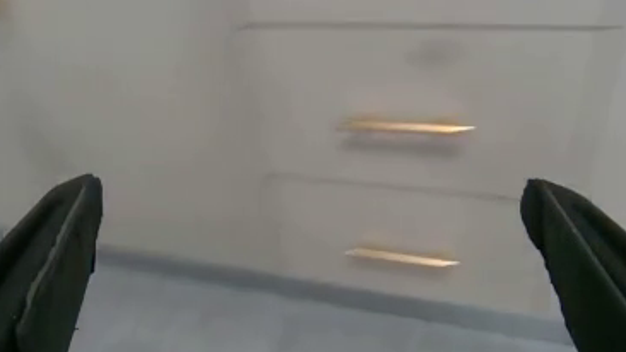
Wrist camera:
Tell me the distance from the viewpoint to the surface at (130, 303). Report lengths in cm.
106.2
If I'm looking through this camera, how far away is the surface at (242, 152), in cm?
80.9
At what distance from the camera does the surface at (245, 330) appear, in cm?
97.2
